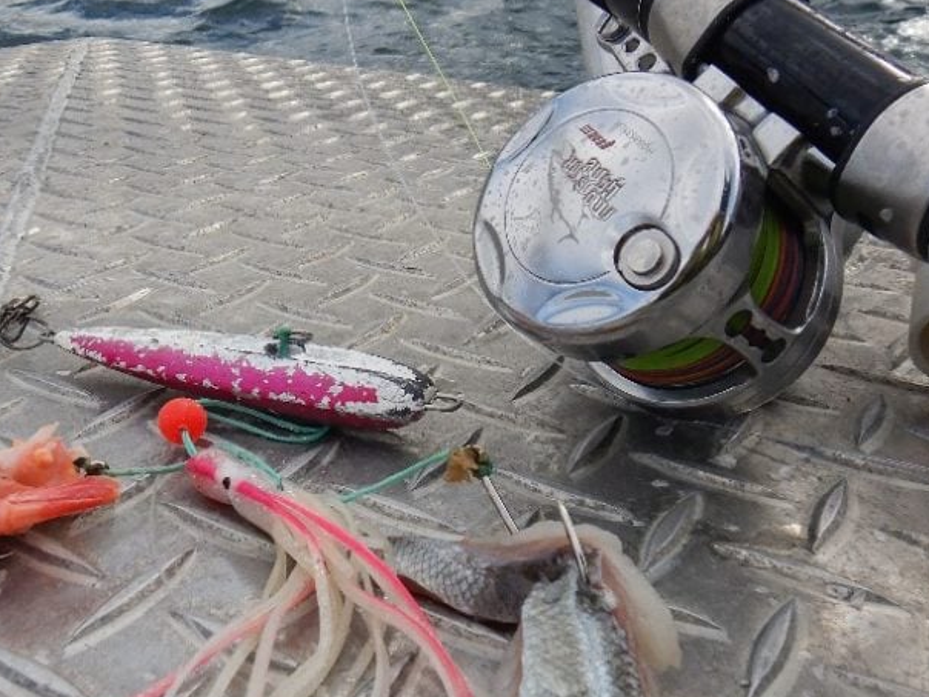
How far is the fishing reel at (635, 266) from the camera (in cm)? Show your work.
Edges: (524, 122), (789, 387)
Physical span ~ 9.0 cm
Span in the image = sqrt((789 - 524)**2 + (387 - 122)**2) = 375 px
Focal length ~ 1170 px
Depth = focal length * physical span / span in the image = 1170 * 9.0 / 375 = 28.1 cm
